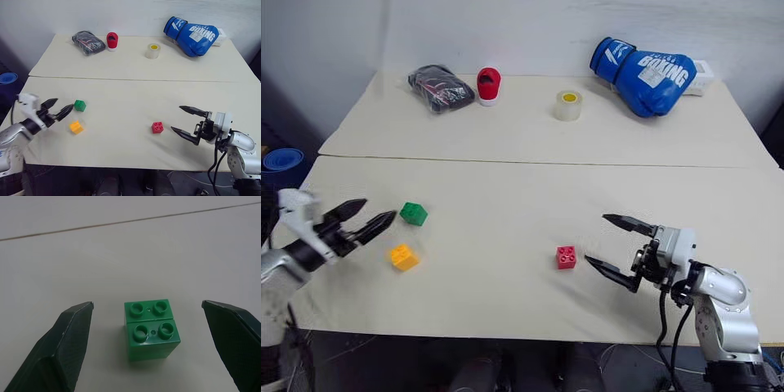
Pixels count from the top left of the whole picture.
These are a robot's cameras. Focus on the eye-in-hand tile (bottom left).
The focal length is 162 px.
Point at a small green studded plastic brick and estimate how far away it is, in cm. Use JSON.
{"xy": [151, 327], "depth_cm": 10.0}
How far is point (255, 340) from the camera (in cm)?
5.9
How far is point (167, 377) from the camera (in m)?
0.108
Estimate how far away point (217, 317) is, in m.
0.083
